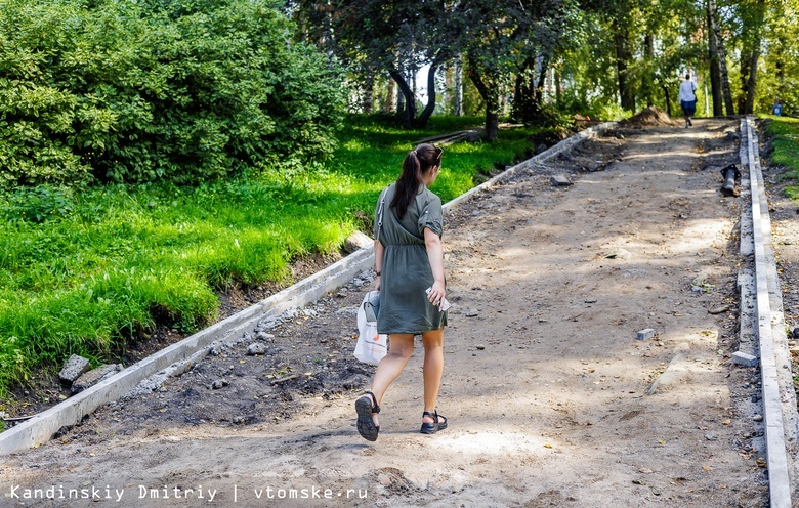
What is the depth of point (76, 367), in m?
6.230
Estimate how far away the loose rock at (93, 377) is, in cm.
627.7
